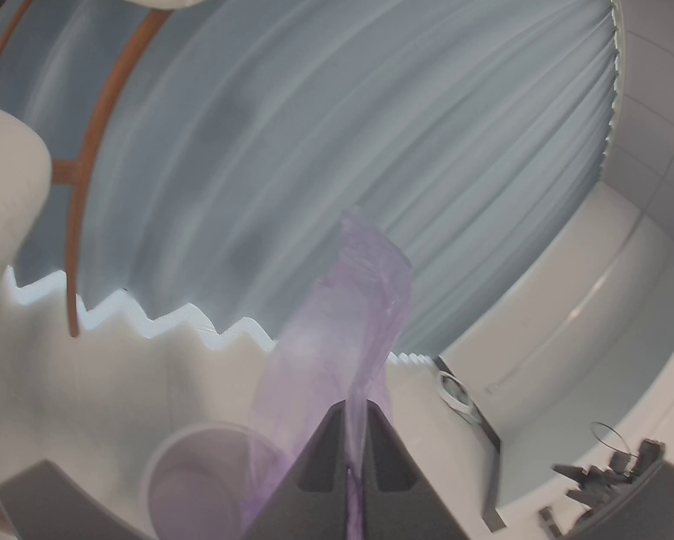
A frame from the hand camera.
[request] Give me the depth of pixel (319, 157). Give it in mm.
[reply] Pixel (319, 157) sits about 481 mm away.
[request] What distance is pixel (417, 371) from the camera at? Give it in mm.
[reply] 1693 mm from the camera.
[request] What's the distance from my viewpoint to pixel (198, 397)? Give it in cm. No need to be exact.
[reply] The camera is 48 cm from pixel (198, 397).
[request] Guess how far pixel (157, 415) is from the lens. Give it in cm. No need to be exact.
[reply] 37 cm from the camera.
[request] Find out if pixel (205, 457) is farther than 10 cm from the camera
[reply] yes
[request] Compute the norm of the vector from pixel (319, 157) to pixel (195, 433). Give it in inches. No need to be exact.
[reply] I get 22 in.
